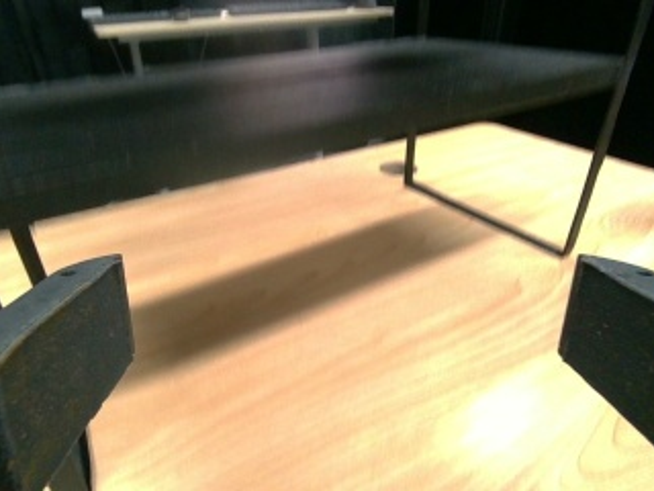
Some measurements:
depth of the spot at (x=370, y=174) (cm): 44.0
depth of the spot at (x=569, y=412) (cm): 21.3
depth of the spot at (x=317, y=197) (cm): 39.6
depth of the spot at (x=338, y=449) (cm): 19.2
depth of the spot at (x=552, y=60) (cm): 27.6
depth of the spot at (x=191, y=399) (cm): 21.0
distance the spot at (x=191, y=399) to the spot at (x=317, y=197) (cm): 22.6
